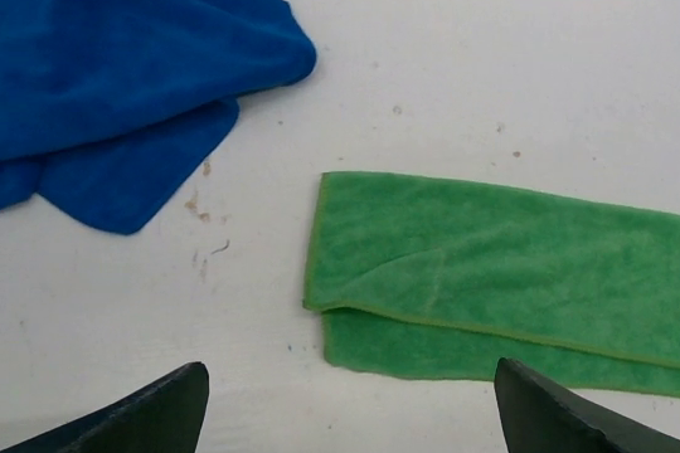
[INFO] sideways move to the blue towel seen at 103,84: Left by 19 centimetres.
[INFO] the green towel seen at 440,277 horizontal offset from tool tip: Right by 6 centimetres.
